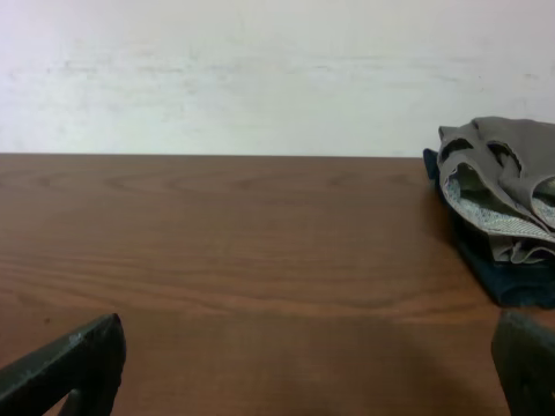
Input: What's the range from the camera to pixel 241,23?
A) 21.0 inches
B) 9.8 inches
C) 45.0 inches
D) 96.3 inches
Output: A
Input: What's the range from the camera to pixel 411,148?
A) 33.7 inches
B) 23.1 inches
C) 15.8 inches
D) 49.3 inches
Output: B
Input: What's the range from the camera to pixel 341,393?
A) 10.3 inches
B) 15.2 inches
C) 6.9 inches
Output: A
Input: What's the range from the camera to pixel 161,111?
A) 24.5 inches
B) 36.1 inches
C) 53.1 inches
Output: A
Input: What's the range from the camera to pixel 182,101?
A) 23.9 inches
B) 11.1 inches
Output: A
